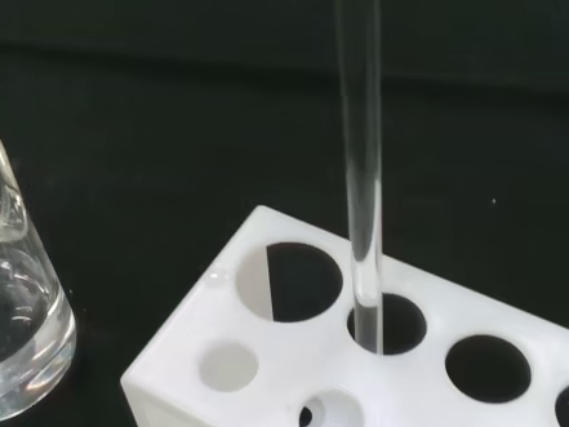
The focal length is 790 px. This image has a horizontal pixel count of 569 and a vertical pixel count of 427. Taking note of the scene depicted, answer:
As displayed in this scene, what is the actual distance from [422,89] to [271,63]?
8.3cm

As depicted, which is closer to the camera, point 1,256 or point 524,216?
point 1,256

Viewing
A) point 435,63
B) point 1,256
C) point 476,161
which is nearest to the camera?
point 1,256

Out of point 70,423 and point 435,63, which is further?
point 435,63

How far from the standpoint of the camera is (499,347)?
0.209 meters

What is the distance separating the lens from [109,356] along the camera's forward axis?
0.311m

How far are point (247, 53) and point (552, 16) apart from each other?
173 mm

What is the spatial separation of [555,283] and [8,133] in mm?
271

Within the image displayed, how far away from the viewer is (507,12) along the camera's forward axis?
454mm

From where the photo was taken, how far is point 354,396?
198 mm

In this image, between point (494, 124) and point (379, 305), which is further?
point (494, 124)

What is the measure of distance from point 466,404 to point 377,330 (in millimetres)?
30

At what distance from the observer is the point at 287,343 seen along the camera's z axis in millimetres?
209

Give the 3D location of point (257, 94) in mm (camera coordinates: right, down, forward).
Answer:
(-14, -62, 414)

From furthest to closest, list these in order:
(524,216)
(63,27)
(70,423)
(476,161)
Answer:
(63,27)
(476,161)
(524,216)
(70,423)

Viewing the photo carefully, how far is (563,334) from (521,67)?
244 mm

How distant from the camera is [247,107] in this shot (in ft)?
1.340

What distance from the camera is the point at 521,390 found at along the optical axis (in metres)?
0.202

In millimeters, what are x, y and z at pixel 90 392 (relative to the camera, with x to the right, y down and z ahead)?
(-74, 69, 300)

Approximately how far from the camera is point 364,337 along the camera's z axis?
20.9 centimetres

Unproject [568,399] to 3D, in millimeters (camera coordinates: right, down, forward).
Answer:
(72, 47, 200)

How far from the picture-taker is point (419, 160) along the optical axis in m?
0.377

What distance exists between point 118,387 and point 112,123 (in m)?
0.155
